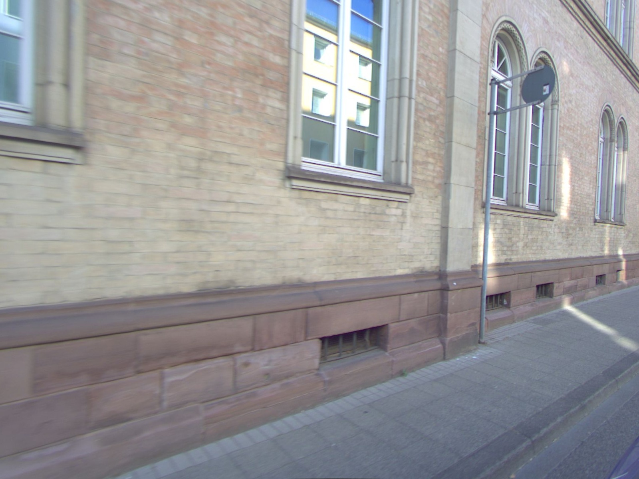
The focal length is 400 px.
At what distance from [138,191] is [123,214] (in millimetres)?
158

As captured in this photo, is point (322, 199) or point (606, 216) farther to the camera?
point (606, 216)

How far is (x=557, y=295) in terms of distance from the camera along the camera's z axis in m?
7.36

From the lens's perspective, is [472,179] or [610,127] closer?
[472,179]

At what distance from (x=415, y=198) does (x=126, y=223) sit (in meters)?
2.78

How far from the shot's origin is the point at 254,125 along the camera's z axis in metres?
2.86

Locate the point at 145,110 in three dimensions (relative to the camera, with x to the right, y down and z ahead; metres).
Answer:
(-1.03, -0.74, 2.39)

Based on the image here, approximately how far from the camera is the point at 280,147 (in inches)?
118

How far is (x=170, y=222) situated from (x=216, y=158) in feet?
1.69

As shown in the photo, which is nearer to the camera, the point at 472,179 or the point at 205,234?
the point at 205,234

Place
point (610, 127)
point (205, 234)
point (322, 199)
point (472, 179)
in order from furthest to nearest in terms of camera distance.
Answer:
point (610, 127)
point (472, 179)
point (322, 199)
point (205, 234)

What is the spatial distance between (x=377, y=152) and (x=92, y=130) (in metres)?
2.60

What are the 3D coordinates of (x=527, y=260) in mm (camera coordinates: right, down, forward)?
(3535, 352, 6582)

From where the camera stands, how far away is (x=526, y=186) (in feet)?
21.2

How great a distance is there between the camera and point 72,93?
7.04 ft

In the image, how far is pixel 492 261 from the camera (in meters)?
5.85

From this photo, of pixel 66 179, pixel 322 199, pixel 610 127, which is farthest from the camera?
pixel 610 127

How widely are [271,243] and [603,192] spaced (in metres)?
10.5

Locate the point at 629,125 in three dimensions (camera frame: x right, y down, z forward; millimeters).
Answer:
(8551, -3019, 10536)

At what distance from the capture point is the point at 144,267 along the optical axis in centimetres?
243

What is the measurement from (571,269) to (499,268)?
3.03 m

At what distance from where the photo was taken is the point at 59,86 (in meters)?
2.12

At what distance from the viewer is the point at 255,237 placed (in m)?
2.93
